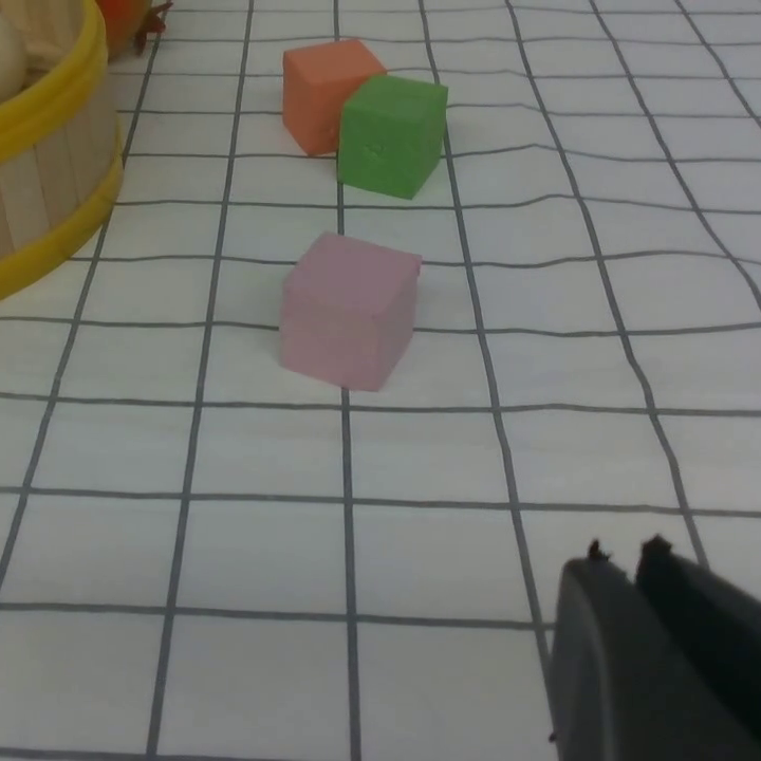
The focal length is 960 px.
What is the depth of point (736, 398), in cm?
31.5
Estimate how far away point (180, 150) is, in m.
0.44
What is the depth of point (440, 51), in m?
0.51
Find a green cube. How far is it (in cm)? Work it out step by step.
Pixel: (392, 123)
Edge pixels: (381, 192), (401, 79)
Apparent size = sqrt((401 - 381)**2 + (192 - 79)**2) = 115 px
Real size ~ 4.7 cm
Distance = focal length * real size / apparent size = 960 * 4.7 / 115 = 39.2 cm
